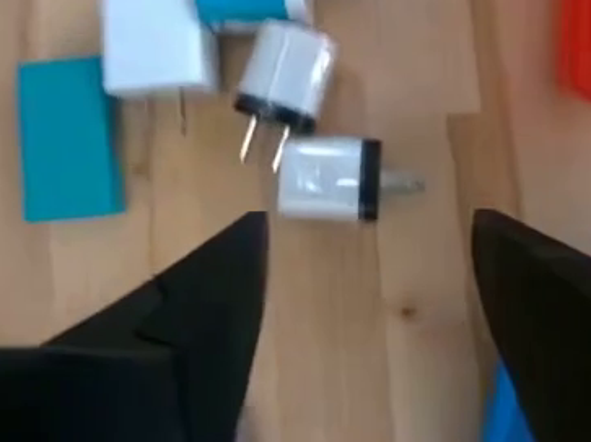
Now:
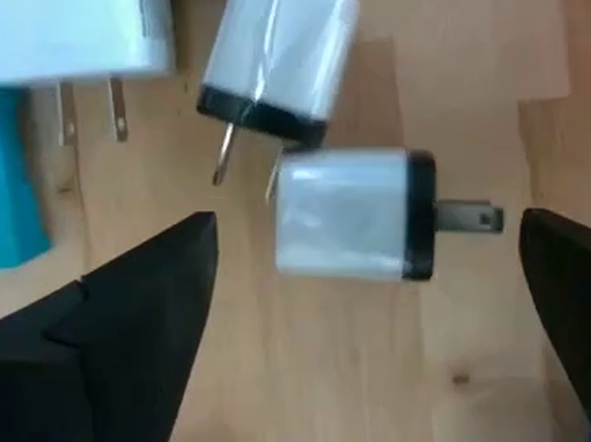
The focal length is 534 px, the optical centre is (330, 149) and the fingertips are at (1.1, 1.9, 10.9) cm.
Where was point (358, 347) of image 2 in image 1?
[333, 279]
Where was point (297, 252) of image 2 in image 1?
[291, 202]
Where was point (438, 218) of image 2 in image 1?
[382, 180]
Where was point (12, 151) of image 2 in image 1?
[111, 138]
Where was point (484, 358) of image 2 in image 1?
[424, 294]
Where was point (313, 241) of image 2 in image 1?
[302, 195]
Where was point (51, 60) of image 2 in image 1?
[146, 77]
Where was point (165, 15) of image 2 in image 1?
[215, 53]
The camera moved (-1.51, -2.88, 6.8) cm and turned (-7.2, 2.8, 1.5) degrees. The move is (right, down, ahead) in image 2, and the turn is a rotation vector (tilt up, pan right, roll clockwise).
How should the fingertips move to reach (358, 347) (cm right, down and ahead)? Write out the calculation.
Match in image 1: (333, 279)
Lens distortion: small
Without the rotation = (333, 279) rotated by (7.2, -2.8, -1.5) degrees = (310, 210)
Shift in y = 210 - 347 = -137 px
Pixels from centre = 210 - 149 = 61 px
Depth = (focal length × move down - pixels from centre × move ahead) / shift = (534 × (-2.88) - 61 × 6.8) / (-137) = (-1537.92 - 414.8) / (-137) = -1952.72 / (-137) = 14.3 cm
Right of the camera = (x - centre x) × depth / focal length = (358 - 330) × 14.3 / 534 = 0.7 cm
Down from the camera = (y - centre y) × depth / focal length = (347 - 149) × 14.3 / 534 = 5.3 cm
From the fingertips = (right, down, depth) - fingertips = (0.7, 5.3, 14.3) - (1.1, 1.9, 10.9) = (-0.4, 3.4, 3.4) cm
If I closed now, would that point be between the fingertips? no
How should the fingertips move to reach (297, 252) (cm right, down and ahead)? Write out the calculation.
Match in image 1: (291, 202)
Lens distortion: small
Without the rotation = (291, 202) rotated by (7.2, -2.8, -1.5) degrees = (265, 136)
Shift in y = 136 - 252 = -116 px
Pixels from centre = 136 - 149 = -13 px
Depth = (focal length × move down - pixels from centre × move ahead) / shift = (534 × (-2.88) - (-13) × 6.8) / (-116) = (-1537.92 - (-88.4)) / (-116) = -1449.52 / (-116) = 12.5 cm
Right of the camera = (x - centre x) × depth / focal length = (297 - 330) × 12.5 / 534 = -0.8 cm
Down from the camera = (y - centre y) × depth / focal length = (252 - 149) × 12.5 / 534 = 2.4 cm
From the fingertips = (right, down, depth) - fingertips = (-0.8, 2.4, 12.5) - (1.1, 1.9, 10.9) = (-1.9, 0.5, 1.6) cm
If I closed now, would that point be between the fingertips? maybe
